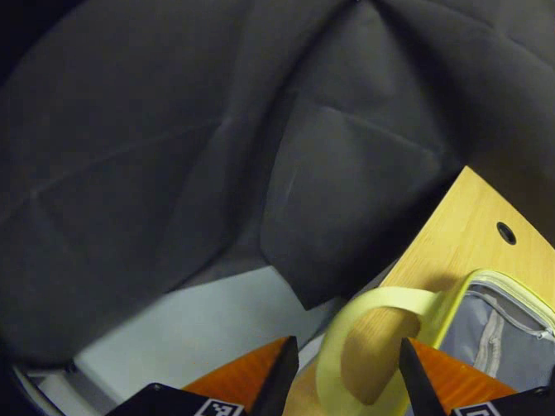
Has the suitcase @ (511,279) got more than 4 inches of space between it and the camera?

yes

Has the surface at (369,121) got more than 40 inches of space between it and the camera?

no

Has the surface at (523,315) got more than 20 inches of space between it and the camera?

no

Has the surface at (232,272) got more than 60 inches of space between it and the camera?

no

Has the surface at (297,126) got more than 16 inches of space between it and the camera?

yes

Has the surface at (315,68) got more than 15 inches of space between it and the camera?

yes

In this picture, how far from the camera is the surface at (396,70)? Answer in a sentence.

That's 18 inches.

